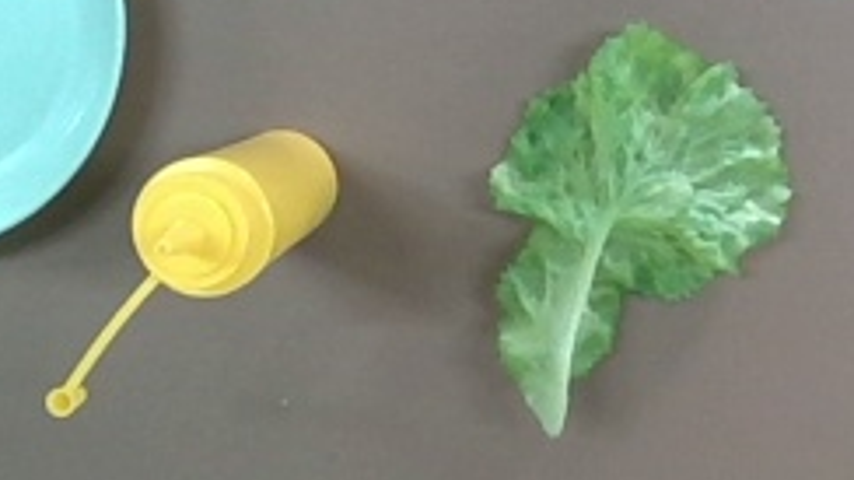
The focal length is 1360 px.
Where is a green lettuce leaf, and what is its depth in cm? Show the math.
Pixel: (642, 169)
Edges: (501, 307), (743, 89)
Span in the image = √((743 - 501)² + (307 - 89)²) = 326 px
Actual span ≈ 14.0 cm
Distance from the camera = focal length × actual span / span in the image = 1360 × 14.0 / 326 = 58.4 cm
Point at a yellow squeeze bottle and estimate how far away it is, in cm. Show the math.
Pixel: (222, 215)
Edges: (133, 207), (199, 297)
Span in the image = √((199 - 133)² + (297 - 207)²) = 112 px
Actual span ≈ 3.7 cm
Distance from the camera = focal length × actual span / span in the image = 1360 × 3.7 / 112 = 44.9 cm
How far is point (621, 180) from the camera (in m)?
0.576
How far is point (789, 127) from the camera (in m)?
0.594
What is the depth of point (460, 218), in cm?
59.9
